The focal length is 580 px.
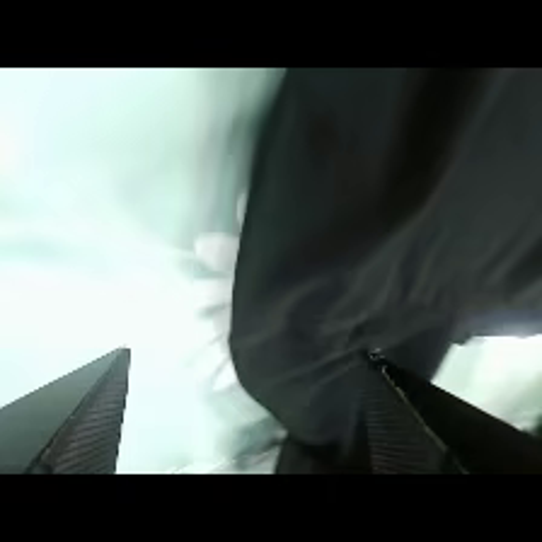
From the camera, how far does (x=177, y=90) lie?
16.4 centimetres

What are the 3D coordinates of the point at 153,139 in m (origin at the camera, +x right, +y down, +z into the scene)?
(-0.029, -0.041, 0.169)

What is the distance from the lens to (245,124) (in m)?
0.186

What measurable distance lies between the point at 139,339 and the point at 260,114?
92 millimetres

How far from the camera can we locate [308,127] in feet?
0.642

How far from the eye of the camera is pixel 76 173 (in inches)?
6.33

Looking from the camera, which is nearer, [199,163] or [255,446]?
[199,163]

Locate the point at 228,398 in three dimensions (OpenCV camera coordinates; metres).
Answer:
(-0.011, 0.056, 0.276)

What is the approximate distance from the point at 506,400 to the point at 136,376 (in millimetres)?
486

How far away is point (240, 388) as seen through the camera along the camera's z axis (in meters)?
0.278

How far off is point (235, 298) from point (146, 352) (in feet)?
0.145

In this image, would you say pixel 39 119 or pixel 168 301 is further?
pixel 168 301

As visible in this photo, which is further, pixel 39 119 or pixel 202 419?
pixel 202 419

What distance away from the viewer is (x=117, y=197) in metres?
0.173

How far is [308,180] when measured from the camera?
21.3 cm

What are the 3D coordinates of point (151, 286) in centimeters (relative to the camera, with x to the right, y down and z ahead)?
(-3.5, 0.2, 20.2)

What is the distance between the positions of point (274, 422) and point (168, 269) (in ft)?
0.481

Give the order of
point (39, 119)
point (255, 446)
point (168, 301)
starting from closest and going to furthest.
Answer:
1. point (39, 119)
2. point (168, 301)
3. point (255, 446)

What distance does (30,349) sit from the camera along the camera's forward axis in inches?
7.39

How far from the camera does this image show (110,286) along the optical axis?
0.191m

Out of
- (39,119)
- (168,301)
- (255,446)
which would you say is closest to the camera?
(39,119)

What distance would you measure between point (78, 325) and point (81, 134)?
0.067 metres

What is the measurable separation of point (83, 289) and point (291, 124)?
0.086 metres
